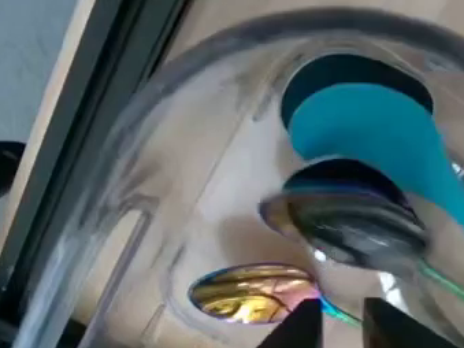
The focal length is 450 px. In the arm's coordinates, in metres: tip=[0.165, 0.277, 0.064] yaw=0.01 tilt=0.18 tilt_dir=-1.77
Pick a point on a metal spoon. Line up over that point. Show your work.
Metal spoon: pixel (355, 230)
Going straight down, the gripper lands at: (332, 230)
Offset right in the picture: about 0.007 m
Offset up in the picture: about -0.001 m
Picture right, in the arm's axes = (cos(yaw), sin(yaw)) = (cos(0.01), sin(0.01)) = (1.000, 0.010)
Picture up, in the arm's axes = (-sin(yaw), cos(yaw)) = (-0.010, 1.000)
Move = offset right * picture right + offset up * picture up = 0.007 * (1.000, 0.010) + (-0.001) * (-0.010, 1.000) = (0.007, -0.001) m
Goal = tip + move = (0.165, 0.277) + (0.007, -0.001) = (0.172, 0.276) m
Distance to move = sqrt(0.007^2 + (-0.001)^2) = 0.007 m
Lined up already (within 0.02 m)? 0.007 < 0.02, so yes
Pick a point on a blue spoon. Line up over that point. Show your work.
Blue spoon: pixel (404, 134)
Going straight down, the gripper lands at: (332, 230)
Offset right in the picture: about 0.022 m
Offset up in the picture: about 0.028 m
Picture right, in the arm's axes = (cos(yaw), sin(yaw)) = (cos(0.01), sin(0.01)) = (1.000, 0.010)
Picture up, in the arm's axes = (-sin(yaw), cos(yaw)) = (-0.010, 1.000)
Move = offset right * picture right + offset up * picture up = 0.022 * (1.000, 0.010) + 0.028 * (-0.010, 1.000) = (0.022, 0.028) m
Goal = tip + move = (0.165, 0.277) + (0.022, 0.028) = (0.187, 0.305) m
Distance to move = sqrt(0.022^2 + 0.028^2) = 0.036 m
Lined up already (within 0.02 m)? 0.036 >= 0.02, so no
